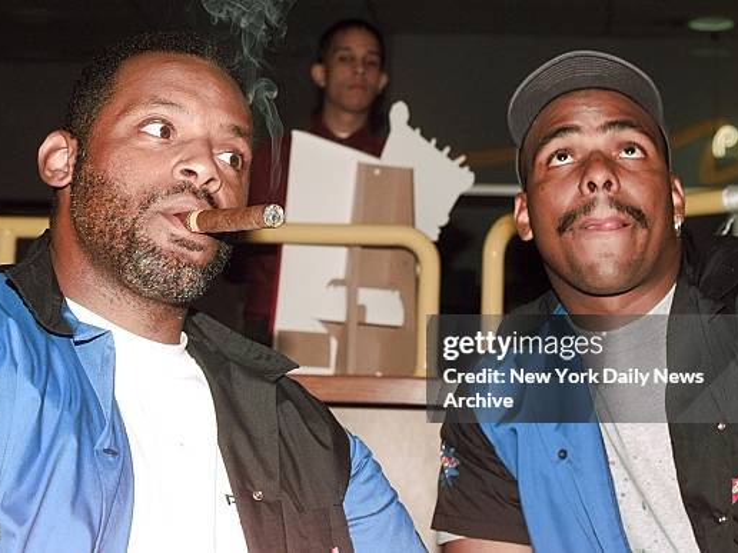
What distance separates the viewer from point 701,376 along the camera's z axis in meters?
1.91

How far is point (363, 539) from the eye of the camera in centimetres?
173

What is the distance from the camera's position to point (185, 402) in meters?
1.69

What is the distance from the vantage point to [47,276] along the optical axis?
1.62 metres

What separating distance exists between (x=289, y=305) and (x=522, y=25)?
4.34 meters

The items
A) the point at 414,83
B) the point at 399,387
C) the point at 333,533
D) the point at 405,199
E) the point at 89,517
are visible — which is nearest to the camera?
the point at 89,517

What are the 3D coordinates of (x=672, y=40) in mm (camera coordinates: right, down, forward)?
(1805, -1402, 6661)

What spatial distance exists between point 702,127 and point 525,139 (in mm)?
4808

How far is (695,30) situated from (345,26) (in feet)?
12.3

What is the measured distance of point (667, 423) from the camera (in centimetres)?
190

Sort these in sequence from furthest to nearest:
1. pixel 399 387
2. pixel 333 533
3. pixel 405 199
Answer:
pixel 405 199 → pixel 399 387 → pixel 333 533

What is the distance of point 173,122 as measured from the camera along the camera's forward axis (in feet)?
5.62

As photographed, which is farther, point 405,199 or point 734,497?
point 405,199

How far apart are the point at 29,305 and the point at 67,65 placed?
608cm

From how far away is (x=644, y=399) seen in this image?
1.93 metres

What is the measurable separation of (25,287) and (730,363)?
116 centimetres

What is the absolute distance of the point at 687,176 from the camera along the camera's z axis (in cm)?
653

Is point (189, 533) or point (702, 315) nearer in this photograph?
point (189, 533)

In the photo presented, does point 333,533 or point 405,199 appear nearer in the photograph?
point 333,533

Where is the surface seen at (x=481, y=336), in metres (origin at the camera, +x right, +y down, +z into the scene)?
(0.23, 0.12, 2.28)

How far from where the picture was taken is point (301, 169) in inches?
109

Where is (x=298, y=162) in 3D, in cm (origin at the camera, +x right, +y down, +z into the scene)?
(-18, -29, 278)

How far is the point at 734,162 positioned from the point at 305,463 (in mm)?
5416
